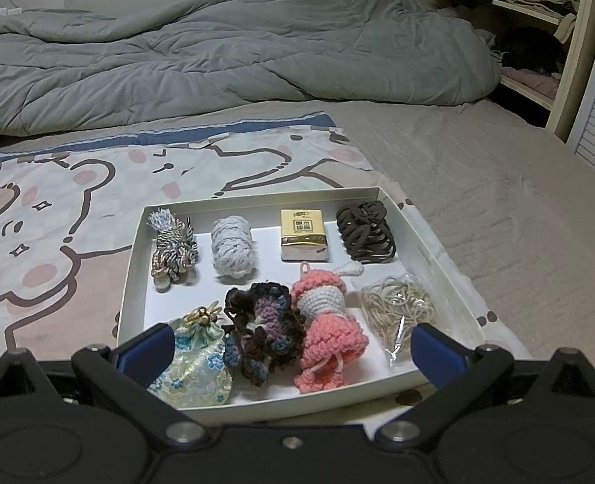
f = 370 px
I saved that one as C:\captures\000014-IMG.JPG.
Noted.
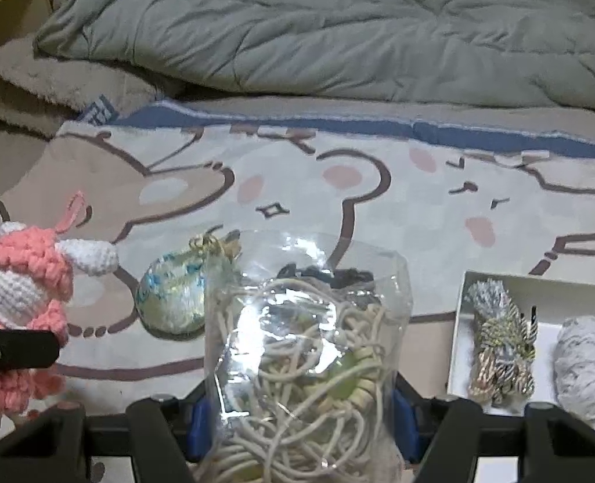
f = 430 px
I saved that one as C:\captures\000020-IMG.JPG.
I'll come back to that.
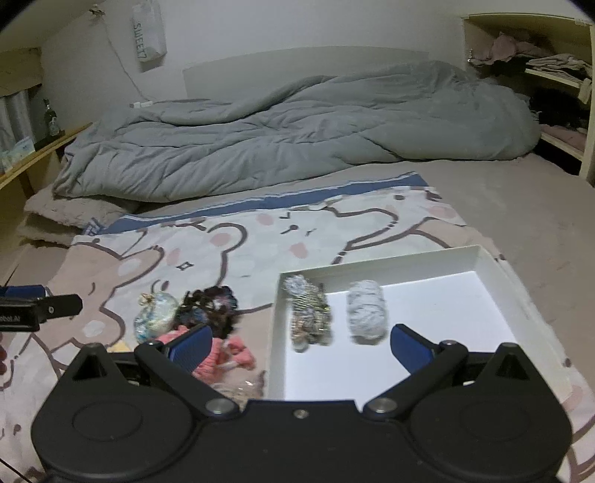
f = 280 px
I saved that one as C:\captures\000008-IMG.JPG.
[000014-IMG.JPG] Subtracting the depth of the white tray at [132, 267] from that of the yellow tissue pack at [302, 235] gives seven centimetres.
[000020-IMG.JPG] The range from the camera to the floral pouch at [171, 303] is thirty-five centimetres.
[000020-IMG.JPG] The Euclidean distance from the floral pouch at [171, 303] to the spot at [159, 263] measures six centimetres.
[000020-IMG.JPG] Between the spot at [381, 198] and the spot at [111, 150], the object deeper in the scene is the spot at [111, 150].
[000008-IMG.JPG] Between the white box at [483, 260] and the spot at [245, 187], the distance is sixty-three centimetres.
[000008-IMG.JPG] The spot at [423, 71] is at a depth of eighty-eight centimetres.
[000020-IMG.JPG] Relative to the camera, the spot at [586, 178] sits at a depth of forty-six centimetres.
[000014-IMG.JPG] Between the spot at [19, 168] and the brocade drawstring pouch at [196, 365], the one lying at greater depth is the spot at [19, 168].
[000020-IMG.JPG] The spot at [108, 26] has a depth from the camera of sixty-six centimetres.
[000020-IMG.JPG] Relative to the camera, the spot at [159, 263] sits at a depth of thirty-nine centimetres.
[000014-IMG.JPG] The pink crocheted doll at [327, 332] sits twenty-nine centimetres from the camera.
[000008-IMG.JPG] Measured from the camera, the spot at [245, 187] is seventy-six centimetres away.
